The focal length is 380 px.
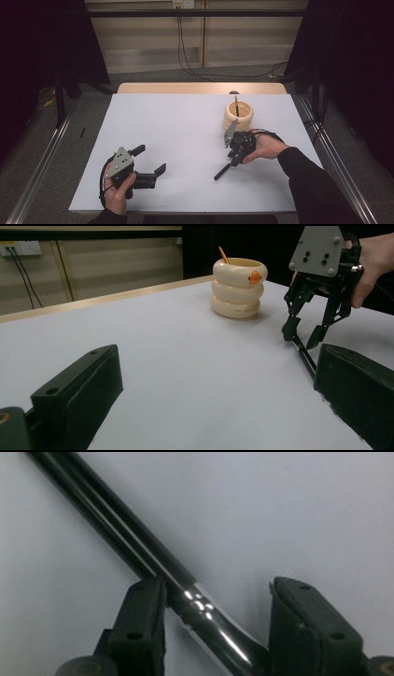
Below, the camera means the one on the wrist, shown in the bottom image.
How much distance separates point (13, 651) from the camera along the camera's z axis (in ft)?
0.393

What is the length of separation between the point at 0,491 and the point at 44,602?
39 millimetres

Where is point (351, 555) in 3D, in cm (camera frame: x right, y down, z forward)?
(4.7, -0.3, 11.7)

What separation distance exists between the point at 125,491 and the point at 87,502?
15 mm

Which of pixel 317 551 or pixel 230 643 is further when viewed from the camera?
pixel 317 551

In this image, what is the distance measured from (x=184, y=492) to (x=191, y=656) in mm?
51

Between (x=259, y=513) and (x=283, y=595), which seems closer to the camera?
(x=283, y=595)

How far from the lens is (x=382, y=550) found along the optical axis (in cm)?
11.7

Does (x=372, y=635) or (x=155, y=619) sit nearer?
(x=155, y=619)

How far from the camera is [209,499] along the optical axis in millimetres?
120

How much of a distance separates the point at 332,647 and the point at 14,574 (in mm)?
100

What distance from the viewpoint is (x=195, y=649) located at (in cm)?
11.7

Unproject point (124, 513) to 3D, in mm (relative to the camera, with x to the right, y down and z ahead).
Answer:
(-22, -15, 111)

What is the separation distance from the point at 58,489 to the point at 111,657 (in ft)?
0.222

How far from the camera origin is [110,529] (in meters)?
0.110

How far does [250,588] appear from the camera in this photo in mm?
118

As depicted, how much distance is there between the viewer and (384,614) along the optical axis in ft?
0.380

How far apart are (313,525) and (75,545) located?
0.247 feet

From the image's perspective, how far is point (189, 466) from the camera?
12.0cm

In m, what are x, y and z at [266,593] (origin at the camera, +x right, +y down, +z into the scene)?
(0.022, 0.009, 0.117)

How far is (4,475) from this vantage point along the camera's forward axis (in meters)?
0.122
